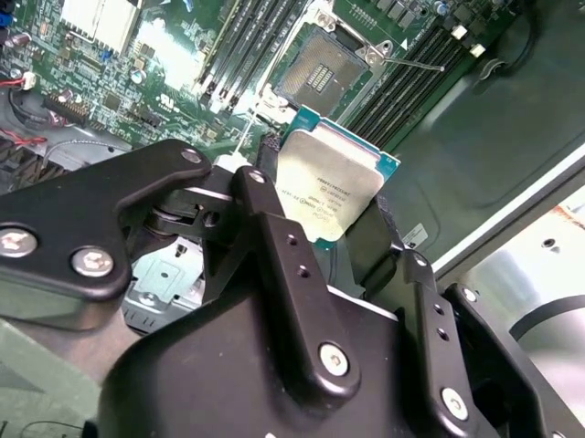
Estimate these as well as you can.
From the motherboard at 165,73, how far is the spot at 574,92, in centimeters? Number only.

27.2

Would you say the motherboard at 165,73 sits under 20cm away from the camera? Yes or no?

No

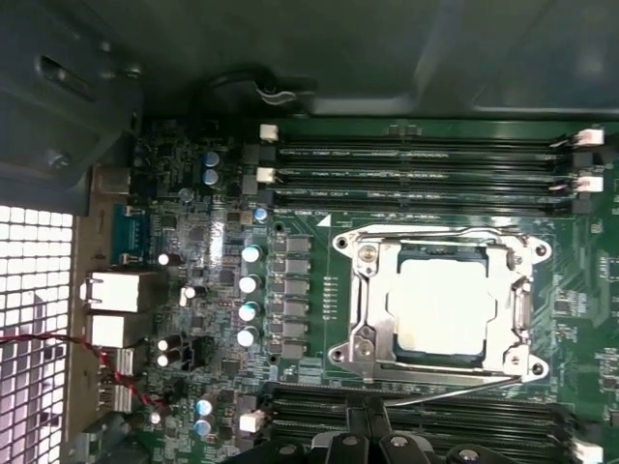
From the thin locking lever at 456,392, how far is the cpu cover at 439,362, in centimeters? Number only.

1.8

Would you say the cpu cover at 439,362 sits under 40cm away from the camera? Yes or no?

Yes

